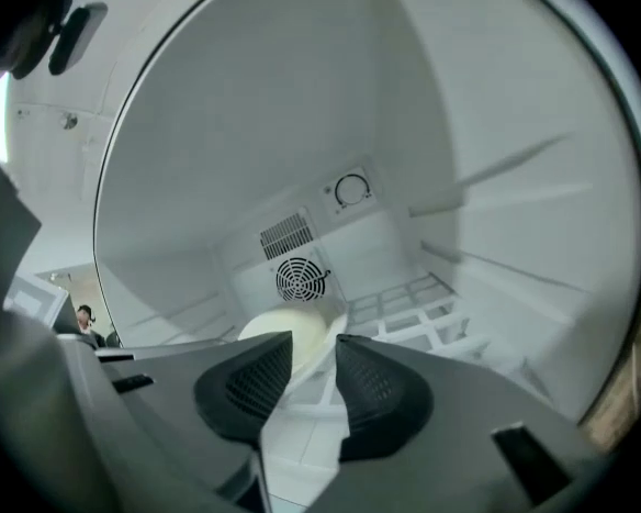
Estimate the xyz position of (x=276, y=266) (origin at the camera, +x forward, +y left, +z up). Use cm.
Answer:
(26.1, 7.2, -1.6)

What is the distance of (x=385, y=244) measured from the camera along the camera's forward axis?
20.6cm

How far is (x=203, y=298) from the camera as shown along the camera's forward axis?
0.838 ft

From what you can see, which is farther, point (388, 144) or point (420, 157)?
point (388, 144)

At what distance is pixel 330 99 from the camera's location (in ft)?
0.30

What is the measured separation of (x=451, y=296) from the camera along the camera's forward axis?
12.0 centimetres

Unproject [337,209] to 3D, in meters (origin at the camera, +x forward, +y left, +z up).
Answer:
(0.216, -0.023, 0.063)

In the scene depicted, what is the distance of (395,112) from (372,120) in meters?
0.05

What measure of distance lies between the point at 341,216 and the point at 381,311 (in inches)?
4.99

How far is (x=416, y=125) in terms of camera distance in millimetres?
72

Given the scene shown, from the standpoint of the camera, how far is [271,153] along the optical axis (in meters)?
0.13

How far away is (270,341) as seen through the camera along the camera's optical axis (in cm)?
9.1

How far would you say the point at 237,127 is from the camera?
8.9 centimetres

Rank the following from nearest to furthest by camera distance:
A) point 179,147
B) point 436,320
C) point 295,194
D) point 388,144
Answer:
point 179,147 < point 436,320 < point 388,144 < point 295,194

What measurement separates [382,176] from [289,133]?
12.5cm

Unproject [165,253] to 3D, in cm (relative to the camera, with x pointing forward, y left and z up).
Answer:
(20.3, 24.6, 0.4)

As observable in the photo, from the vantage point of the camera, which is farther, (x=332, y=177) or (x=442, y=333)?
(x=332, y=177)

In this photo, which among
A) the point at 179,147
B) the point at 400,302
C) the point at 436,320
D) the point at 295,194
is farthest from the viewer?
the point at 295,194

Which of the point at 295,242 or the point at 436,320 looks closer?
the point at 436,320

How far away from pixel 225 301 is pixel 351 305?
0.802 ft

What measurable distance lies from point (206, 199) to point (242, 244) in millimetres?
128

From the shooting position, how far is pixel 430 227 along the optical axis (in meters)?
0.13

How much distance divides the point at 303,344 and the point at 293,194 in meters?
0.19
